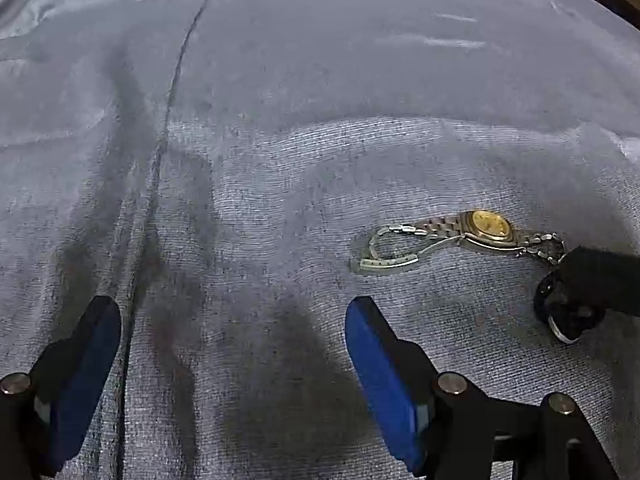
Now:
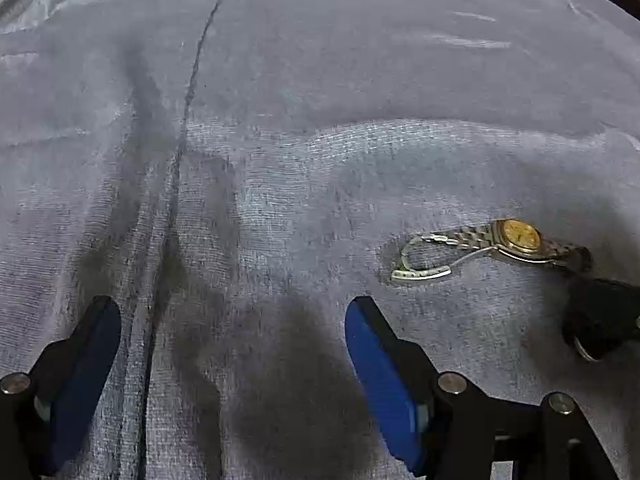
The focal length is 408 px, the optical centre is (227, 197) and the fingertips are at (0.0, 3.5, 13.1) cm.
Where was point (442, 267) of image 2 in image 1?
[410, 256]
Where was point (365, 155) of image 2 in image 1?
[339, 152]
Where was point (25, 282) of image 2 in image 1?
[14, 275]
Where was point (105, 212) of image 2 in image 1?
[89, 208]
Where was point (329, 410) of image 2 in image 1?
[299, 390]
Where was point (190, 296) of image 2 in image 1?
[167, 285]
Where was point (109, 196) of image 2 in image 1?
[92, 193]
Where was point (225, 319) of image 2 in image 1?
[201, 306]
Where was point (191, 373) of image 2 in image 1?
[167, 356]
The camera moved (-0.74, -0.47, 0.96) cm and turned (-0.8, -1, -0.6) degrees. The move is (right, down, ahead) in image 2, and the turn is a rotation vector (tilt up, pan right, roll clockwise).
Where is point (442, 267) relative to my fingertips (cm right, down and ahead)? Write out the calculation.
In image 1: (410, 256)
Lens distortion: too large to triangulate
Estimated depth ≈ 15.0 cm
Right of the camera ≈ 8.9 cm
Down from the camera ≈ 2.9 cm
Offset = (right, down, depth) - fingertips = (8.9, 2.9, 15.0) - (0.0, 3.5, 13.1) = (8.9, -0.6, 1.9) cm
Between the fingers? no
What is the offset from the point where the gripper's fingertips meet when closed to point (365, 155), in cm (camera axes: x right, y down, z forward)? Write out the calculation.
In image 1: (339, 152)
Lens distortion: too large to triangulate
Estimated depth ≈ 19.8 cm
Right of the camera ≈ 7.0 cm
Down from the camera ≈ -2.1 cm
Offset = (right, down, depth) - fingertips = (7.0, -2.1, 19.8) - (0.0, 3.5, 13.1) = (7.0, -5.6, 6.7) cm
Between the fingers? no
